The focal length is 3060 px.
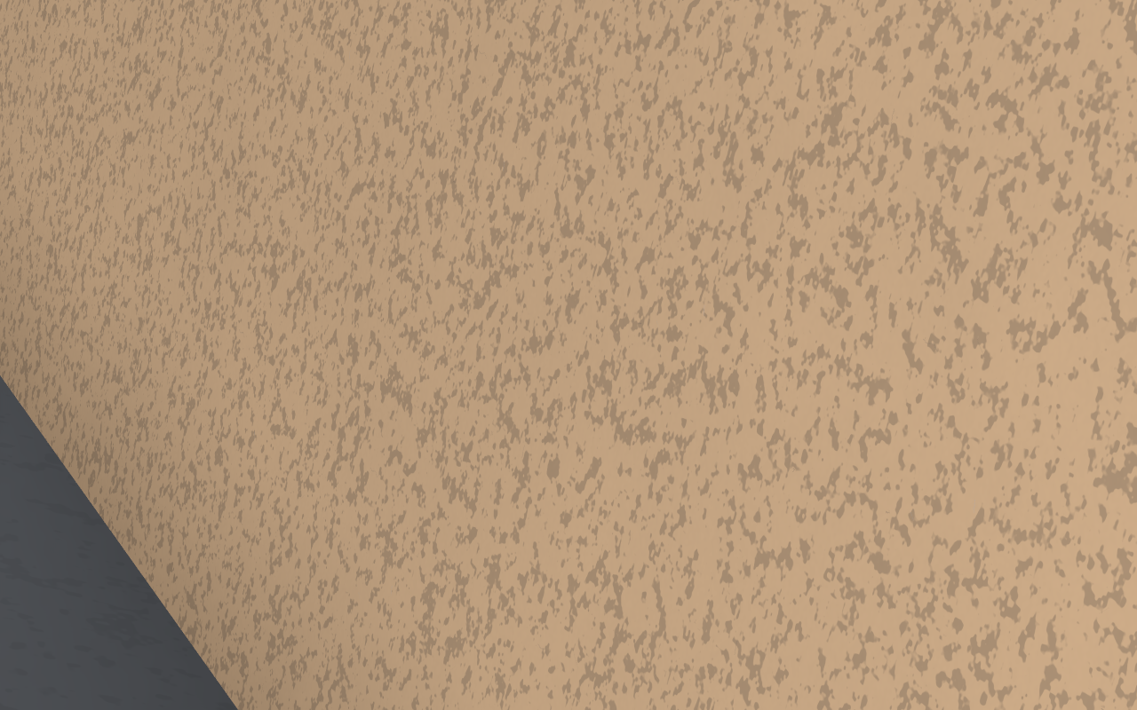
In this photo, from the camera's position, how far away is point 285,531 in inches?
17.00

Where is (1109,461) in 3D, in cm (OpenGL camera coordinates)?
(4.7, -0.9, -26.7)

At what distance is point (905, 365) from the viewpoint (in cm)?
29.7

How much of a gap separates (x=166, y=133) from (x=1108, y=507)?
26.3cm

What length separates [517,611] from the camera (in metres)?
0.36

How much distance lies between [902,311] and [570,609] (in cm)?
7.1

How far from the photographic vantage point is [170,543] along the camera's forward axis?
47.2cm

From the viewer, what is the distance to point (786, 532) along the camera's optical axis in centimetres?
31.3

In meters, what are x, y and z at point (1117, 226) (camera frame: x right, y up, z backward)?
(0.048, 0.011, -0.270)

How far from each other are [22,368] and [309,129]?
0.13 metres

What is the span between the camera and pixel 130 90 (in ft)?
1.70

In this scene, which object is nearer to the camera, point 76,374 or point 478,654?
point 478,654

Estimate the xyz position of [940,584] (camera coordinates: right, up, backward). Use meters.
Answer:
(0.035, -0.022, -0.287)

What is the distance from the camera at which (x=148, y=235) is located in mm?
500

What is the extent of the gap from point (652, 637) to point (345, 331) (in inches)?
4.00

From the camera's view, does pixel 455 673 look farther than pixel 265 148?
No

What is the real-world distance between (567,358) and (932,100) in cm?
7.6

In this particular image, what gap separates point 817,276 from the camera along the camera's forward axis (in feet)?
1.03

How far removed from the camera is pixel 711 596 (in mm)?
324

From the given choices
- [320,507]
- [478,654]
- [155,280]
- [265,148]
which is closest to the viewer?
[478,654]

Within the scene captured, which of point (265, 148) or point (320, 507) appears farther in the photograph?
point (265, 148)

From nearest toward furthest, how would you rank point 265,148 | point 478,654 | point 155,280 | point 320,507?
point 478,654 → point 320,507 → point 265,148 → point 155,280

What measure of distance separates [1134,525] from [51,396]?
0.31 meters
